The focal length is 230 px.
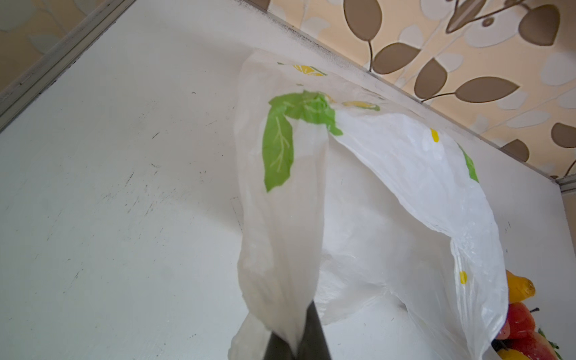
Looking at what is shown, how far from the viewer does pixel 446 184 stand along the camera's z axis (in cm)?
17.9

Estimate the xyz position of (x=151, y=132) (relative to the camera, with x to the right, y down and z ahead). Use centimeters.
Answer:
(-20.1, -6.6, 34.3)

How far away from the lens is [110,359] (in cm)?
25.2

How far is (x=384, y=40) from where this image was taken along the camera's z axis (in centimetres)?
48.4

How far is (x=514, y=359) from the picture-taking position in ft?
1.073

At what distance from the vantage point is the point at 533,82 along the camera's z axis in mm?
450

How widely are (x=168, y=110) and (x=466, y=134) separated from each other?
679 millimetres

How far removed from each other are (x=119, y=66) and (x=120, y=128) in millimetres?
102

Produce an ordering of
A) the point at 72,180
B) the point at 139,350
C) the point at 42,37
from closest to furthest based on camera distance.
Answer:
the point at 139,350 → the point at 72,180 → the point at 42,37

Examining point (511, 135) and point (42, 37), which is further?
point (511, 135)

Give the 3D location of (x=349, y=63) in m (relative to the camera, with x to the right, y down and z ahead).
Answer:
(0.143, -0.251, 0.510)

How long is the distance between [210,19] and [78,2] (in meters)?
0.209

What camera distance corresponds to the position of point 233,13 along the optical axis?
1.525ft

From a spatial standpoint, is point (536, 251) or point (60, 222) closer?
point (60, 222)

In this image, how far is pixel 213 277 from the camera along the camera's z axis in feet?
0.992

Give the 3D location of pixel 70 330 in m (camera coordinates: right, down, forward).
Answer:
(-0.232, 0.150, 0.252)

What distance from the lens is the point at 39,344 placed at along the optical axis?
24.3 cm

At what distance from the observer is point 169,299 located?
28.3 cm

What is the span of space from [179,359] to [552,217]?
869 millimetres

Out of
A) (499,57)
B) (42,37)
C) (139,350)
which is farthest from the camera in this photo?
(499,57)

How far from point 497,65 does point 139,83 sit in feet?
2.239

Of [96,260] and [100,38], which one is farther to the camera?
[100,38]

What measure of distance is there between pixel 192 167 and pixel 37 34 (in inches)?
11.91
